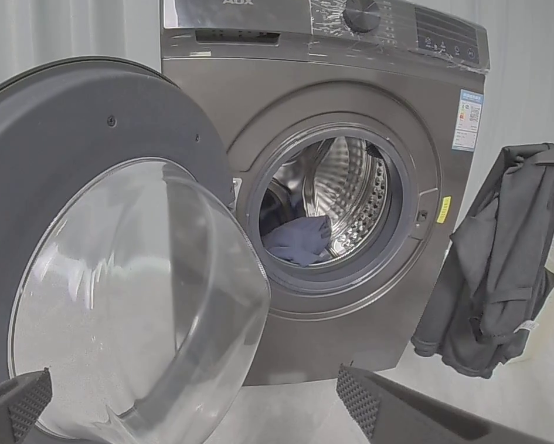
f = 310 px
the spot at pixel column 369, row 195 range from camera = 28.0 inches
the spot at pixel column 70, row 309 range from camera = 6.4 inches
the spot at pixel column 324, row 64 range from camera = 17.2 inches
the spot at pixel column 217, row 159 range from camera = 14.5 inches
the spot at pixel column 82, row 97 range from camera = 6.3 inches
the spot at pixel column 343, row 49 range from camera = 17.1 inches
